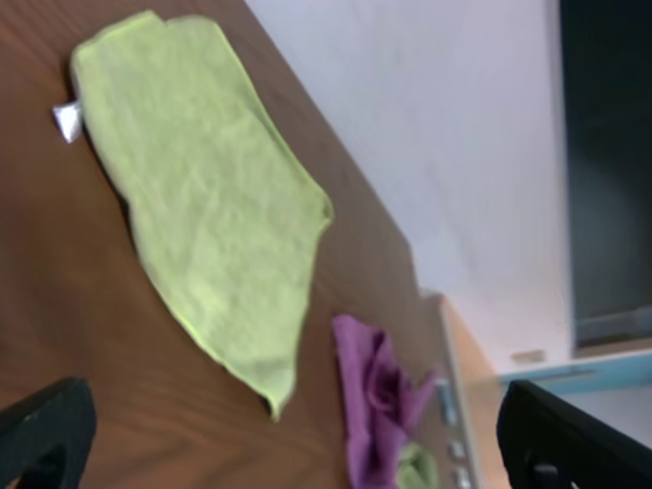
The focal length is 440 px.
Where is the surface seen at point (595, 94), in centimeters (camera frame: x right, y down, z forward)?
(49.4, -27.6, 84.6)

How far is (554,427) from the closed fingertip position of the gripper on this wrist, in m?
0.050

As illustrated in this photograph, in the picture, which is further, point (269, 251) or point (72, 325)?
point (269, 251)

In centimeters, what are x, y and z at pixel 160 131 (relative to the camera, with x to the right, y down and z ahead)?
(-12.7, -8.7, 32.9)

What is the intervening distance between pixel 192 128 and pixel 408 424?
432 millimetres

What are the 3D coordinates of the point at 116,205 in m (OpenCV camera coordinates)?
(-0.133, -0.025, 0.270)

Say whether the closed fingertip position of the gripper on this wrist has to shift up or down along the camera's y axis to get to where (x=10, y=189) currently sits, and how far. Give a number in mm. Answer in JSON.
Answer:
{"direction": "up", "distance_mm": 61}

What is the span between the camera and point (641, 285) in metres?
1.644

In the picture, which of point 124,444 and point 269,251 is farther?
point 269,251

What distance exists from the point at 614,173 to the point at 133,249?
1122 mm

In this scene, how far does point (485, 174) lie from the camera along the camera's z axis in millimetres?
982

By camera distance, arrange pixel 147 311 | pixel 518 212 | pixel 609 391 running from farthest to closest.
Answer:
pixel 609 391 > pixel 518 212 > pixel 147 311

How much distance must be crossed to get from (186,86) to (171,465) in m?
0.294

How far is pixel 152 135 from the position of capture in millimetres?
319

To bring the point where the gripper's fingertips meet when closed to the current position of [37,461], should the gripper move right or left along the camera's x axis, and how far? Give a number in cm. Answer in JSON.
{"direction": "left", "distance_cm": 4.1}

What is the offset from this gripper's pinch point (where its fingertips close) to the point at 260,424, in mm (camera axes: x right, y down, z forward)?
(-45, 110, 254)

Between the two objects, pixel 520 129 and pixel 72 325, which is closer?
pixel 72 325

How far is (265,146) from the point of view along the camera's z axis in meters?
0.475

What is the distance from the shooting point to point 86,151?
0.258 meters

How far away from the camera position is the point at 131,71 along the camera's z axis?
30.8 cm

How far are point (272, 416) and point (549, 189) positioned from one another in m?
0.943

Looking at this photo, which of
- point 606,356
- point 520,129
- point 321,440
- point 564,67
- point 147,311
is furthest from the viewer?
point 606,356

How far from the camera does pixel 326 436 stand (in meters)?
0.451

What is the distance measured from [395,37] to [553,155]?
496 mm

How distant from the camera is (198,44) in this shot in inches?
15.45

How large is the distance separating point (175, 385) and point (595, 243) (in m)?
1.367

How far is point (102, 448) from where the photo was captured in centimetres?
21.6
